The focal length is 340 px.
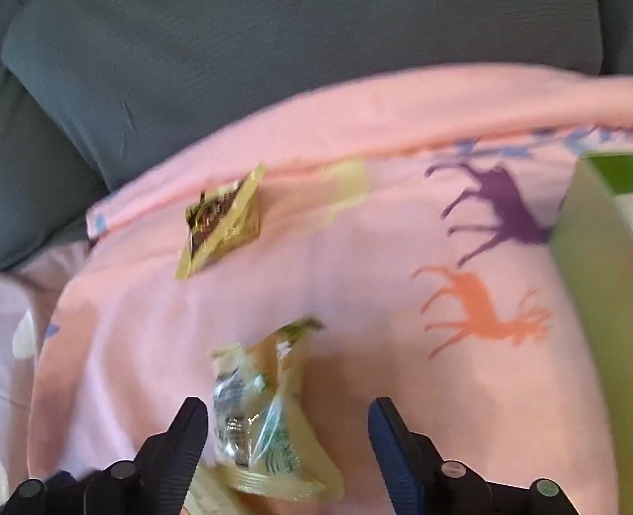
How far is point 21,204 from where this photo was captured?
352 mm

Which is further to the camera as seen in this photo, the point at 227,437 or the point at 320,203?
the point at 320,203

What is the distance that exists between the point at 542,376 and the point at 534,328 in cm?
2.7

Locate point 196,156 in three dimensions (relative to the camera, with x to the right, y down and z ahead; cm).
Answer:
(-11.6, -10.5, 31.4)

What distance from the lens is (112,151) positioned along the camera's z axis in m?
0.337

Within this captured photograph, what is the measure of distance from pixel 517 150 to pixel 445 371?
0.188 meters

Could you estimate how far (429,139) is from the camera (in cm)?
25.3

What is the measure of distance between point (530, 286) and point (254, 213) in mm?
196

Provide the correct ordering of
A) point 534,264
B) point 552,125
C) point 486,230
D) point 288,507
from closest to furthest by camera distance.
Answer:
point 288,507
point 534,264
point 486,230
point 552,125

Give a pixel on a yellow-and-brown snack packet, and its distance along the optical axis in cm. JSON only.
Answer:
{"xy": [221, 220], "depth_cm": 23.1}

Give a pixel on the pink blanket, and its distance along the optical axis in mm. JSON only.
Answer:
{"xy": [375, 281], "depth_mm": 204}

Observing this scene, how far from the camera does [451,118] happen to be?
247 mm

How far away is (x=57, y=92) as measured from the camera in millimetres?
273

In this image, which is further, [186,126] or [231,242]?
[186,126]

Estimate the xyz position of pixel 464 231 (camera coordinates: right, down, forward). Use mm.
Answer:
(95, -20, 204)

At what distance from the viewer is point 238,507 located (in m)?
0.133

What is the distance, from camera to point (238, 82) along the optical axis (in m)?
0.275

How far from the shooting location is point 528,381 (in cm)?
13.9

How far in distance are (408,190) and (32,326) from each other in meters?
0.432
